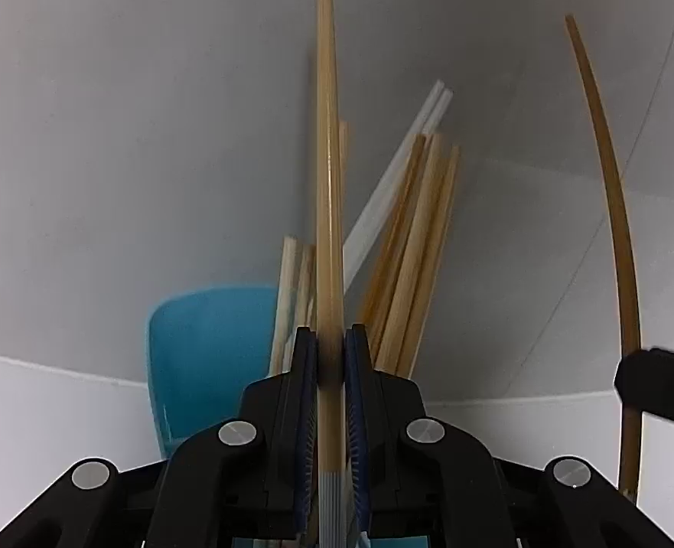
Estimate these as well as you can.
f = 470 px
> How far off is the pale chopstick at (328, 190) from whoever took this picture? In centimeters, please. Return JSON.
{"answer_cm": 13.0}
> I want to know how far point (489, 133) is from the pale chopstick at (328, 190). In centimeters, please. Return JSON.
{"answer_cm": 11.7}
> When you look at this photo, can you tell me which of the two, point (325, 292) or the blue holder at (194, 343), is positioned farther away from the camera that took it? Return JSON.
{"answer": "blue holder at (194, 343)"}
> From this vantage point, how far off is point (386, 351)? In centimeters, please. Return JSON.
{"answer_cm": 16.0}
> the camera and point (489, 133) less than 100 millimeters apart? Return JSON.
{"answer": false}
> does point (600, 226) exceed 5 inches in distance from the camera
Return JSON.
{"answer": true}
